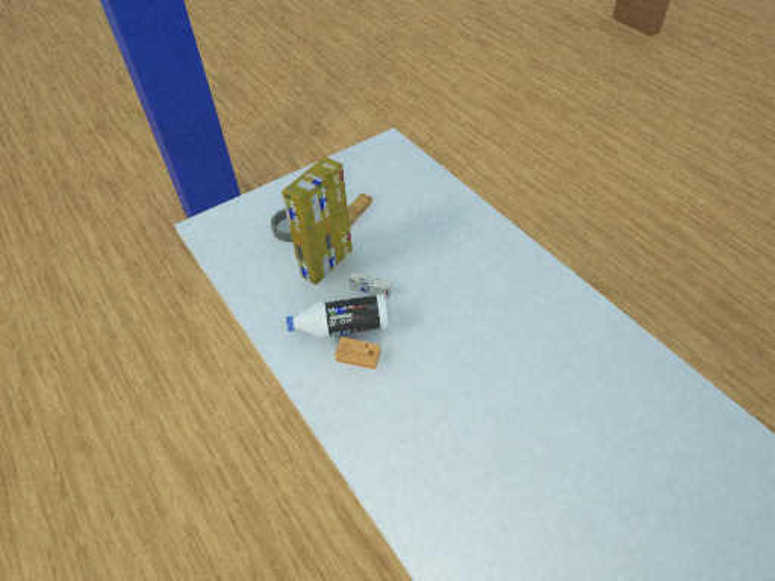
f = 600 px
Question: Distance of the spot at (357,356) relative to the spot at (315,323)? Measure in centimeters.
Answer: 10.5

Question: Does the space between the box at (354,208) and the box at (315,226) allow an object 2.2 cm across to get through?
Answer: Yes.

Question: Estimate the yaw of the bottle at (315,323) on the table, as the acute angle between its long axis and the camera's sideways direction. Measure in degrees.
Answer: 8

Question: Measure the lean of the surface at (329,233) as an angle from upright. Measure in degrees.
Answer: 0

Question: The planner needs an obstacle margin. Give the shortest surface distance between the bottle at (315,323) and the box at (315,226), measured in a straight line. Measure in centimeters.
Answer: 8.7

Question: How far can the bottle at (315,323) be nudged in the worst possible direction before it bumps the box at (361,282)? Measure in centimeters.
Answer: 2.6

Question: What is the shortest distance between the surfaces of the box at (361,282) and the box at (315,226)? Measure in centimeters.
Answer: 6.0

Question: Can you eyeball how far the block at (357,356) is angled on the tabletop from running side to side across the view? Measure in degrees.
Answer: 15

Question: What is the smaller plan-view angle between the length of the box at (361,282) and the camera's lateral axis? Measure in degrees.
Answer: 20

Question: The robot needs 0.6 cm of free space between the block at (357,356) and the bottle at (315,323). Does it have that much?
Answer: Yes.

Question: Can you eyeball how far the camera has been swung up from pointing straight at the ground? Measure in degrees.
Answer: 40

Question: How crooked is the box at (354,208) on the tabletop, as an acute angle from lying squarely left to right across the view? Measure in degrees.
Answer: 59

